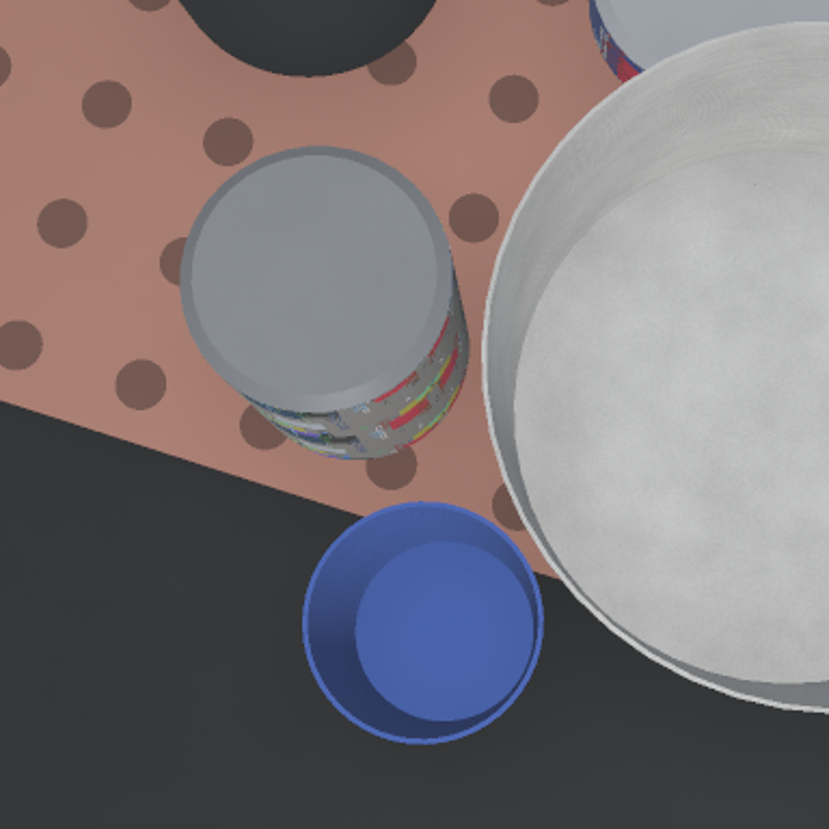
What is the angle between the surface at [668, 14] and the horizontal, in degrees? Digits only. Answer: 0
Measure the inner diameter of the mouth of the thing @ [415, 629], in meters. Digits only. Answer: 0.06
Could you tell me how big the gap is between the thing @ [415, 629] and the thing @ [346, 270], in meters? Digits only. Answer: 0.03
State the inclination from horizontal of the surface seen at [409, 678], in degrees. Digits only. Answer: 0
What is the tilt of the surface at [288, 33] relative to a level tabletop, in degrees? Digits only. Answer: 87
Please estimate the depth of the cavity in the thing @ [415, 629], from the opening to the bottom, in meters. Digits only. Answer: 0.10
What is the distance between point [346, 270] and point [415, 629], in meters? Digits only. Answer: 0.14
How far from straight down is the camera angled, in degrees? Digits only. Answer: 10
